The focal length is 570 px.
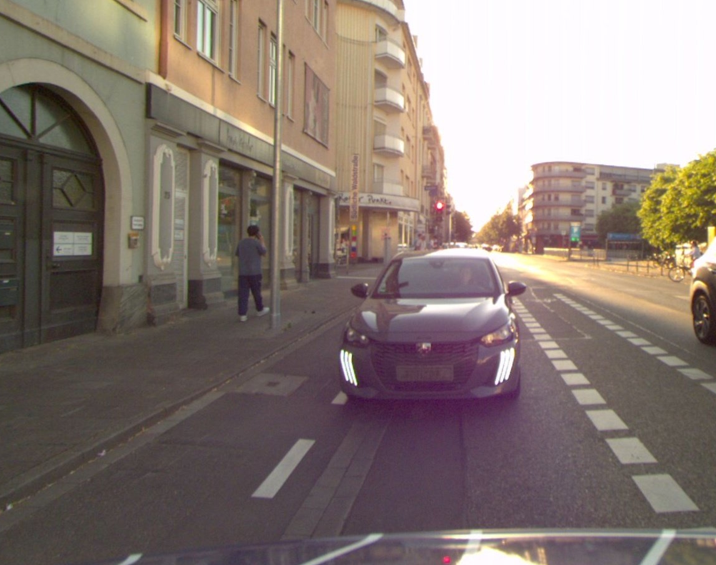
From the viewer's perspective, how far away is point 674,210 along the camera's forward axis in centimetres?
3306

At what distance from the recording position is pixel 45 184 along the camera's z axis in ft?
26.9

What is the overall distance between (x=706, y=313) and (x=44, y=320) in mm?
8783

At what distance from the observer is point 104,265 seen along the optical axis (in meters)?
9.30

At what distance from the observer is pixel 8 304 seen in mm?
7682

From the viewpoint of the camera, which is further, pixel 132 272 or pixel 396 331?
pixel 132 272

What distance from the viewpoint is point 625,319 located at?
10833 mm

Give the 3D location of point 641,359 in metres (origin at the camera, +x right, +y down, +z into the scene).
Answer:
(3.92, 1.07, 7.23)

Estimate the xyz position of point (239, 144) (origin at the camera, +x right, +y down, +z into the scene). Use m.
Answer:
(-2.38, -3.05, 13.06)

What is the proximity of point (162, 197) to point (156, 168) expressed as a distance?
497 mm

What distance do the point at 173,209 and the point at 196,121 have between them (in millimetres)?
1736

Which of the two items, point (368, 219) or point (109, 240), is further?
point (368, 219)

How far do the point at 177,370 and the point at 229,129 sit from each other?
6.53 m

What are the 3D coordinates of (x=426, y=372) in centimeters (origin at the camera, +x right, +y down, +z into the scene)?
(63, 75, 482)

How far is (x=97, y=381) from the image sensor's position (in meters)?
7.06

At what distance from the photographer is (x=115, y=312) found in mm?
9178

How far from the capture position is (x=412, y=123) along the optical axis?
1823 inches

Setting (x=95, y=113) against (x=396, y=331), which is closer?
(x=396, y=331)

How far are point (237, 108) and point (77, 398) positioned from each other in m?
8.30

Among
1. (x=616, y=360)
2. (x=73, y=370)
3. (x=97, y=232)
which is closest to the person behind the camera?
(x=616, y=360)

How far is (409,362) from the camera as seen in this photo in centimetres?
485

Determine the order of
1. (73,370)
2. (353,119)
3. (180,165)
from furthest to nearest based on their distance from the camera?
(353,119)
(180,165)
(73,370)

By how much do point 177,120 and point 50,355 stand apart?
436 cm
